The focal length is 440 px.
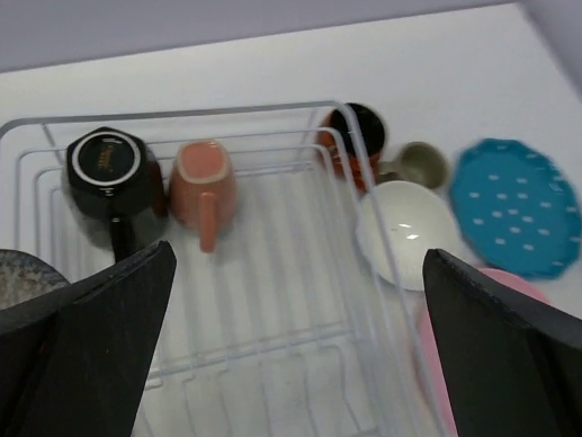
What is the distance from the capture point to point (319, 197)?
0.52 m

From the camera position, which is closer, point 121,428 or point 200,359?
point 121,428

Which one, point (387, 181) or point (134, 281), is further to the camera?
point (387, 181)

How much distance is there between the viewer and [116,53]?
1.721 ft

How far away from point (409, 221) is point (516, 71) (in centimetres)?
36.4

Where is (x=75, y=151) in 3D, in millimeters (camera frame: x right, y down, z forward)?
(-162, -51, 339)

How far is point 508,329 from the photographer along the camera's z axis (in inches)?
3.27

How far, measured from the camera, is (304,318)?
18.29 inches

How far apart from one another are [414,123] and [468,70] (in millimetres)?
150

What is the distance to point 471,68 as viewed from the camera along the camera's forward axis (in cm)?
64.5

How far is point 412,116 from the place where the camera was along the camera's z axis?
588 mm

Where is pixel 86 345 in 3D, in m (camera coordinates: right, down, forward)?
(-0.044, 0.027, 0.097)

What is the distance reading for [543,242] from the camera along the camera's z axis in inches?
21.52

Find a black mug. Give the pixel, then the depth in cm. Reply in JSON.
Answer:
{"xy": [108, 168], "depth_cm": 33.9}

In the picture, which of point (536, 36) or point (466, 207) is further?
point (536, 36)

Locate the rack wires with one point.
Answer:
[283,382]

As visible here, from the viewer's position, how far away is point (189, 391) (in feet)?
1.38

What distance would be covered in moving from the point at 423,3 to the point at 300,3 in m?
0.22

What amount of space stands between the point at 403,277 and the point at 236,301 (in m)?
0.18
